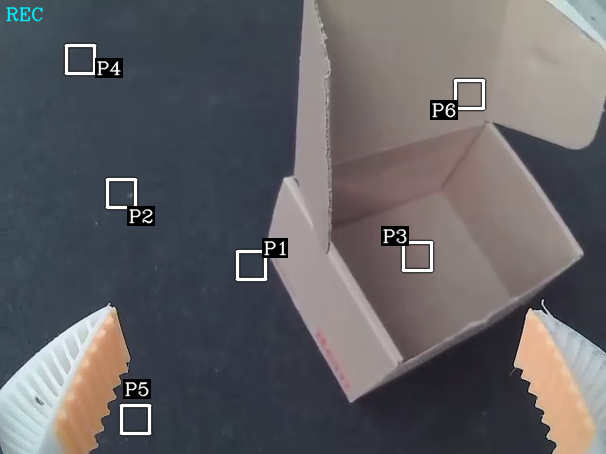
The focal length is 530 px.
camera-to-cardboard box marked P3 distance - 40.7 cm
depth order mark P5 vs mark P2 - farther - mark P2
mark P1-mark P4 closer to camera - mark P1
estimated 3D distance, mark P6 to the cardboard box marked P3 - 13.5 cm
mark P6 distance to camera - 34.5 cm
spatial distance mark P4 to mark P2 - 18.0 cm
